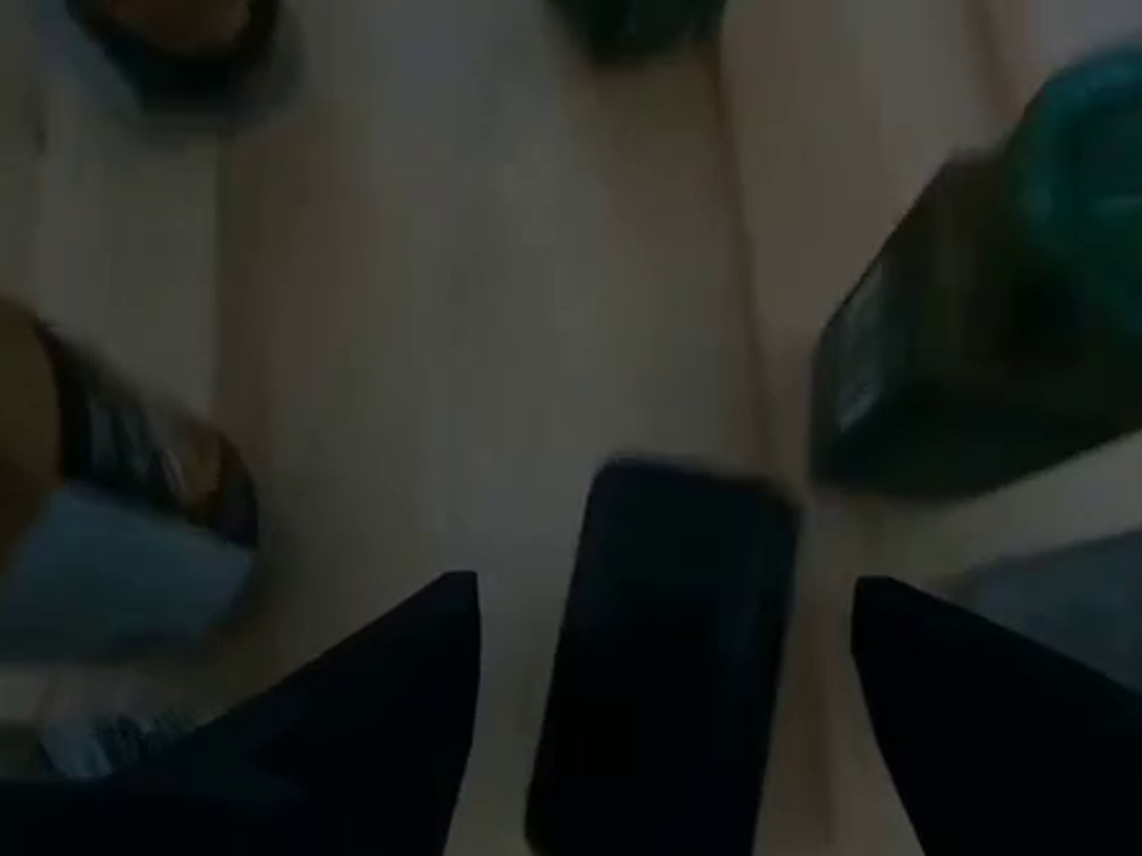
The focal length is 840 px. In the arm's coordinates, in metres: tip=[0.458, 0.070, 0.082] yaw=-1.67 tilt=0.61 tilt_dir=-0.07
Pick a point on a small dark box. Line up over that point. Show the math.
Small dark box: pixel (665, 663)
Going straight down, the gripper lands at: (677, 608)
Offset right in the image ≈ -0.002 m
Offset up in the image ≈ -0.007 m
Image right, in the arm's axes = (cos(yaw), sin(yaw)) = (cos(-1.67), sin(-1.67)) = (-0.099, -0.995)
Image up, in the arm's axes = (-sin(yaw), cos(yaw)) = (0.995, -0.099)
Move = offset right × image right + offset up × image up = -0.002 × (-0.099, -0.995) + (-0.007) × (0.995, -0.099) = (-0.007, 0.003) m
Goal = tip + move = (0.458, 0.070) + (-0.007, 0.003) = (0.451, 0.073) m
Distance to move = √((-0.007)² + 0.003²) = 0.008 m
Lined up to begin with (within 0.02 m)? 0.008 < 0.02, so yes
